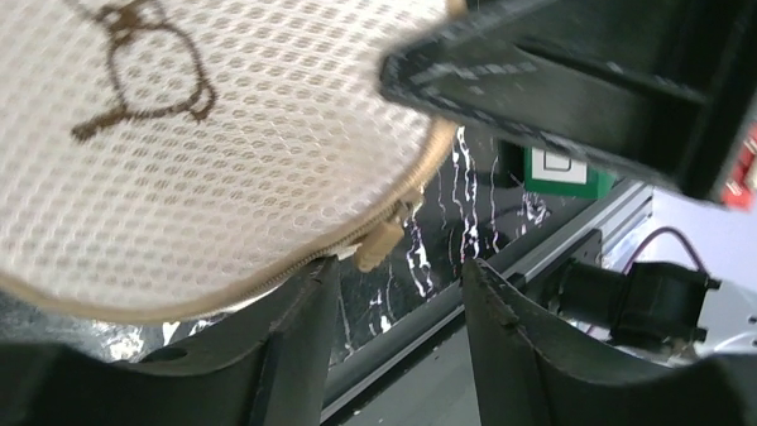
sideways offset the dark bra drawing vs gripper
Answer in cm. 6.2 cm to the left
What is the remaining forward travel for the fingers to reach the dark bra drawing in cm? 2.7 cm
